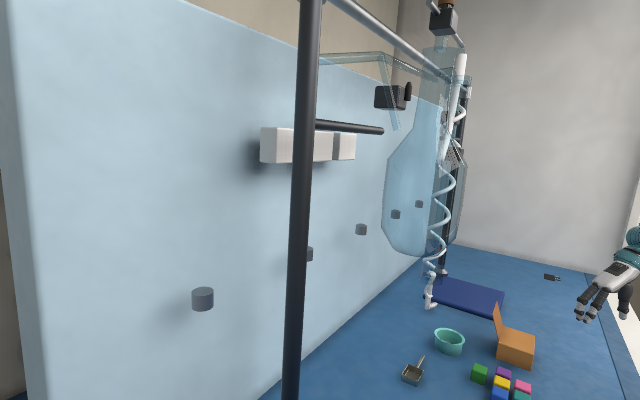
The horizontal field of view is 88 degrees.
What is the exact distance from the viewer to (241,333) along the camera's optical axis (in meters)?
0.773

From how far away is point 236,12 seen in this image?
1.197 m

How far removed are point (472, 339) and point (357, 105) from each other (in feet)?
3.003

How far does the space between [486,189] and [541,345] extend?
1178 millimetres

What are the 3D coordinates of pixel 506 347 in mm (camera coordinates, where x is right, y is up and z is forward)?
(598, -473, 1069)

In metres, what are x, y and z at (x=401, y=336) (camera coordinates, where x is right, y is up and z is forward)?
(0.289, -0.484, 1.183)

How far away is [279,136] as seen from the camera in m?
0.642

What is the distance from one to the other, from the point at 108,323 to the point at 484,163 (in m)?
2.187

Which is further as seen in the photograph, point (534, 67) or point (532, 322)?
point (534, 67)

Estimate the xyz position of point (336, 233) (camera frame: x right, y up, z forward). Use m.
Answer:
(0.053, -0.108, 1.079)

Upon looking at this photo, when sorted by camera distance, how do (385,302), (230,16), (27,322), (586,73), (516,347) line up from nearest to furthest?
(27,322) → (516,347) → (230,16) → (385,302) → (586,73)

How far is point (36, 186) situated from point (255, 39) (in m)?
0.454

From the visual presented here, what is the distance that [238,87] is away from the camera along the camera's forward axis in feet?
2.135

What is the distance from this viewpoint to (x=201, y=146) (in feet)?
1.975

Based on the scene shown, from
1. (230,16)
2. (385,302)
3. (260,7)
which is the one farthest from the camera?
(385,302)

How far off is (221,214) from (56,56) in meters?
0.352

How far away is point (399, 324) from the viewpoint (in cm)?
125.9

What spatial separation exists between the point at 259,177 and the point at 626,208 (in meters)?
2.077

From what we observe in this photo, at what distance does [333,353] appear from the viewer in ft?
3.498

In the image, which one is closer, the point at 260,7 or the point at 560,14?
the point at 260,7

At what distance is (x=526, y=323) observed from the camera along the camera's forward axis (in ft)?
4.352

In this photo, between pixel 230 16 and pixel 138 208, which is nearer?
pixel 138 208

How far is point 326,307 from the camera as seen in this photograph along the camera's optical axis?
1.103m
